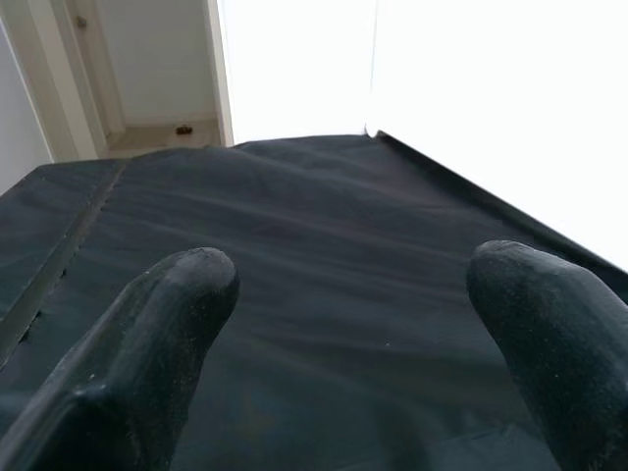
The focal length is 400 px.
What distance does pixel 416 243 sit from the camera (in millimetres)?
331

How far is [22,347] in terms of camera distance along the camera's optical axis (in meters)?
0.232

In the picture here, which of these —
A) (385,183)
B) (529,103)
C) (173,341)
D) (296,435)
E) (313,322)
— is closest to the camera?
(173,341)

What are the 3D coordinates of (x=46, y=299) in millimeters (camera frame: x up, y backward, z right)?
(-44, -271, -183)

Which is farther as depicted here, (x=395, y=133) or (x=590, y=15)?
(x=395, y=133)

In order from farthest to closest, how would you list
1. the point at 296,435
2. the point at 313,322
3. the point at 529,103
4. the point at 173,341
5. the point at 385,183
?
1. the point at 385,183
2. the point at 529,103
3. the point at 313,322
4. the point at 296,435
5. the point at 173,341

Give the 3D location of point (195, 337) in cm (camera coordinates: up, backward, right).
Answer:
(-1.9, -7.5, -2.2)

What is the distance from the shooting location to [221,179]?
469mm

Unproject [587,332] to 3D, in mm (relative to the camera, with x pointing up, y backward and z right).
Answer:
(-15, -63, 43)

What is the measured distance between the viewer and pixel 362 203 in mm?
402

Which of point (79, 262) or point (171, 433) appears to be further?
point (79, 262)

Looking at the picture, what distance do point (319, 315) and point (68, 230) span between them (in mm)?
256

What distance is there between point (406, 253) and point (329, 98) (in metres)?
0.396

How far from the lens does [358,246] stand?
1.076ft

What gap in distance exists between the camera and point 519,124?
0.332 metres

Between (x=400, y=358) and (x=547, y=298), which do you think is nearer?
(x=547, y=298)

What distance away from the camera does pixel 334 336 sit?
237 mm

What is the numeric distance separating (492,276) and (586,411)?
3.2 centimetres

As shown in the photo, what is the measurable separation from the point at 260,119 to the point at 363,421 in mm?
527

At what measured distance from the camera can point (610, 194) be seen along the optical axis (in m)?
0.263

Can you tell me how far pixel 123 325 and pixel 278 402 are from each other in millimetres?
150

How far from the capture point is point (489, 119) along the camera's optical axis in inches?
14.50

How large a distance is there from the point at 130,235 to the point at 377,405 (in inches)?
10.36
